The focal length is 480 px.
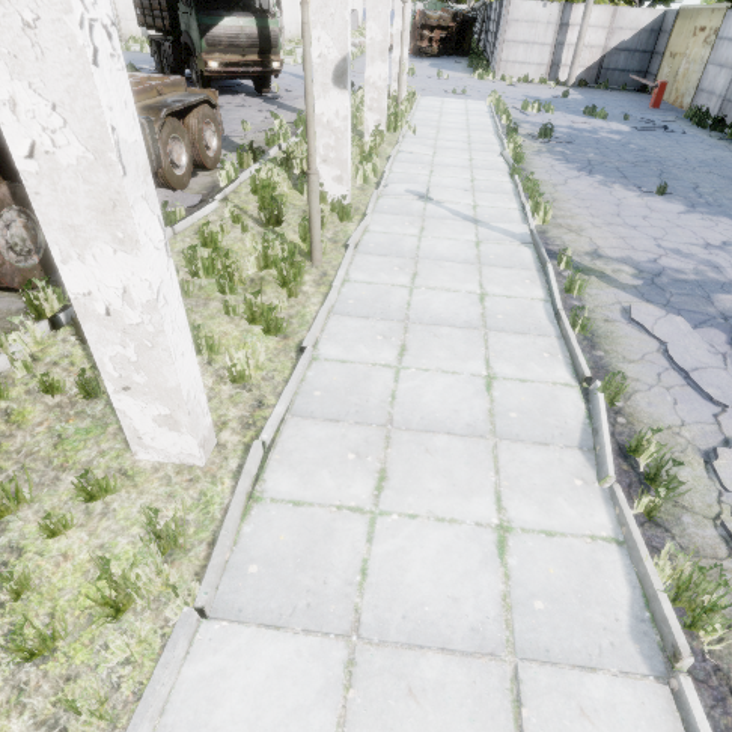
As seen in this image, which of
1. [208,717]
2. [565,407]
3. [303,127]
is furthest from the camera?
[303,127]

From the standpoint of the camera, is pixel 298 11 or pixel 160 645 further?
pixel 298 11

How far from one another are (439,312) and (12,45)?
4790mm

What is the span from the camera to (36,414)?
4651 millimetres

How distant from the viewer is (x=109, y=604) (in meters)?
2.96

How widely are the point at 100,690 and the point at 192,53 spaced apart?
22.1 metres

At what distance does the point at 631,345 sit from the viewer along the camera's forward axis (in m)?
5.86

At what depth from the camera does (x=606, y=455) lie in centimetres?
406

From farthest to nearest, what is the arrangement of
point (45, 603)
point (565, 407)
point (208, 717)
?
point (565, 407), point (45, 603), point (208, 717)

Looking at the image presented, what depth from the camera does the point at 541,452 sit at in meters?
4.33

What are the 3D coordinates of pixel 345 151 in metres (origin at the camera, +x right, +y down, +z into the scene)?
(-0.33, -3.93, 9.23)

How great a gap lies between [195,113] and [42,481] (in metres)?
8.98

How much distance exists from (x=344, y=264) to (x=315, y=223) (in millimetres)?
691

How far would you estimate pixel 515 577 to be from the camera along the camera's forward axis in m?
3.31

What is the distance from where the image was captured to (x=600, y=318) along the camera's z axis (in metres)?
6.39

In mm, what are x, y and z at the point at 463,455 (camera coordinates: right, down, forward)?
(895, 825, 4286)

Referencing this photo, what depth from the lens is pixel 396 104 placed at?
1781 cm

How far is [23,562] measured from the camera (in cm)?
341

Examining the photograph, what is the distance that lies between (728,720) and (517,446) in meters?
2.35

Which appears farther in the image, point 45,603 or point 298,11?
point 298,11

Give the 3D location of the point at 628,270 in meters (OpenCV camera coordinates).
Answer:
(4.30, -1.54, 7.71)

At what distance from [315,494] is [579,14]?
1311 inches

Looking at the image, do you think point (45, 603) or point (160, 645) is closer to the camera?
point (160, 645)
